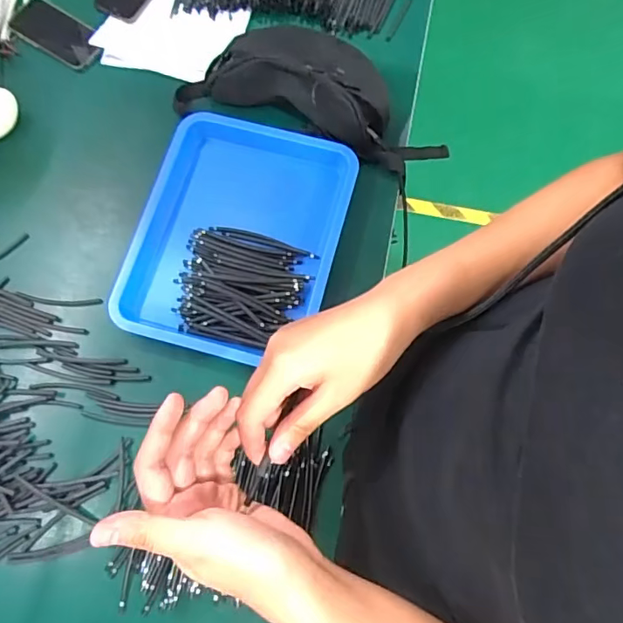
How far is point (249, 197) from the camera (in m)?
0.67
